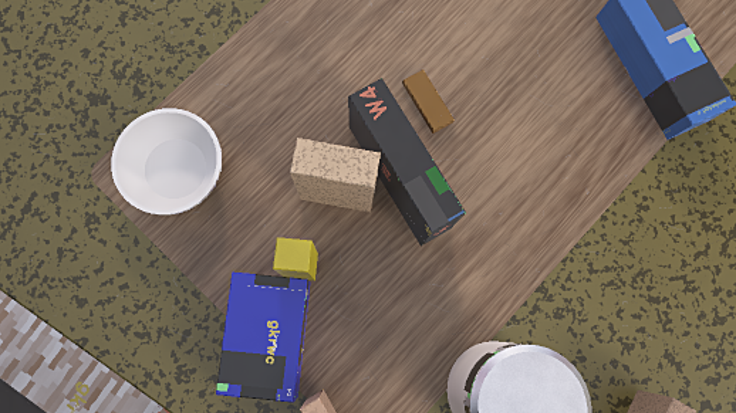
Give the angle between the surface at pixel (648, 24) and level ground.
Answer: 0°
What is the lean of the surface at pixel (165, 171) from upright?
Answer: 90°
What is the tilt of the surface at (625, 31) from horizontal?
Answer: 90°
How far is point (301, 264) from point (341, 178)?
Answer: 0.065 m
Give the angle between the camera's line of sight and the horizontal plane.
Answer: 80°
